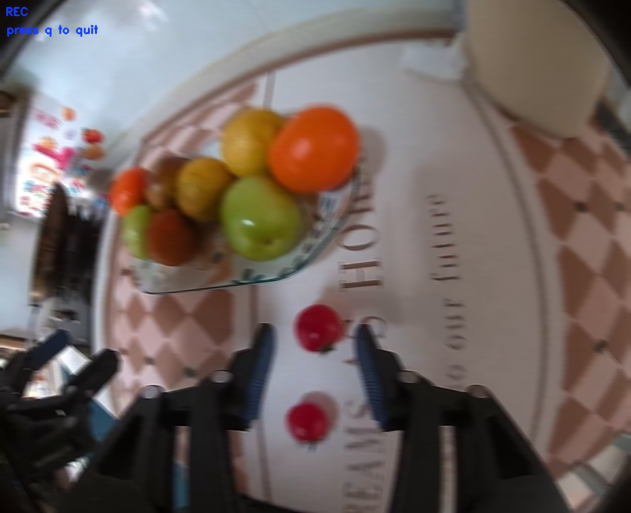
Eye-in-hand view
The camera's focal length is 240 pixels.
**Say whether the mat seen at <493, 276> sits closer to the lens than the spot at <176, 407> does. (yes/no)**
no

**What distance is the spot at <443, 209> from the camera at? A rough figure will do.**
Roughly 6 in.

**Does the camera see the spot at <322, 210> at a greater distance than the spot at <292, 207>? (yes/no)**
yes

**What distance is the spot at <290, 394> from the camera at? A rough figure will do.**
Roughly 7 in from the viewpoint.

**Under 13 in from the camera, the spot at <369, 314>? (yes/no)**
yes

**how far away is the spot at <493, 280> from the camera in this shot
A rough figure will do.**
Roughly 5 in from the viewpoint.

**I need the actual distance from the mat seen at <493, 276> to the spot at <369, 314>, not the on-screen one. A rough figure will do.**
~4 in

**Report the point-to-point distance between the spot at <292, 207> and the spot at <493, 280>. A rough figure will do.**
6 in

